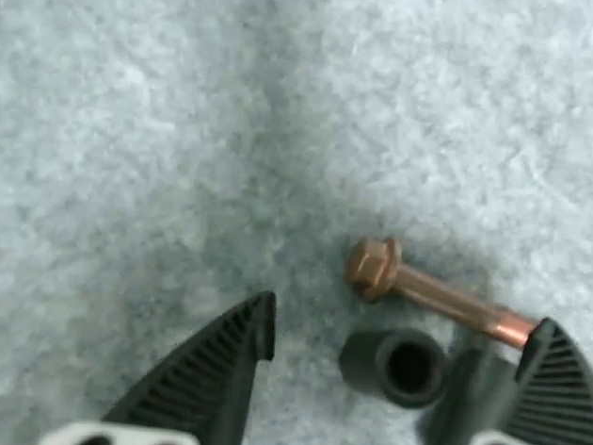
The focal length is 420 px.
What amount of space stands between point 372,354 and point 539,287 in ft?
0.244

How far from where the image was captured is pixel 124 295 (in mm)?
120

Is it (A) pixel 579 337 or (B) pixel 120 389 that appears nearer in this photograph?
(B) pixel 120 389

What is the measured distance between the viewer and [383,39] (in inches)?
6.18

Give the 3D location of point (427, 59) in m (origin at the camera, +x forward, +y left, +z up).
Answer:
(0.157, -0.049, 0.060)

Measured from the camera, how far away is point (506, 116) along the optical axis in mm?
156

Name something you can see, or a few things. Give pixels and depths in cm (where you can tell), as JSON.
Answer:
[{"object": "copper bolt", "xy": [431, 292], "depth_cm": 12.4}, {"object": "black sleeve", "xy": [395, 365]}]

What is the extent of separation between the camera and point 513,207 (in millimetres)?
147

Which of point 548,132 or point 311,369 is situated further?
point 548,132

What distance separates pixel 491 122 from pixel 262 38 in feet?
0.289

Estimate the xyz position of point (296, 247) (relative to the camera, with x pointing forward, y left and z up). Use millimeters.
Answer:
(131, 0, -8)

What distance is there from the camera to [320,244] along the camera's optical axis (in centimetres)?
13.2

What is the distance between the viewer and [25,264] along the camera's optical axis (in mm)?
119

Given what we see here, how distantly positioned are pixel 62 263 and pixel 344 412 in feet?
0.293

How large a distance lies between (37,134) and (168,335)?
0.235ft

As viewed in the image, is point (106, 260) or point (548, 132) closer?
point (106, 260)

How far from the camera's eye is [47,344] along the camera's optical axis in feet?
0.375

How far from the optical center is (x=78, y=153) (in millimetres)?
129
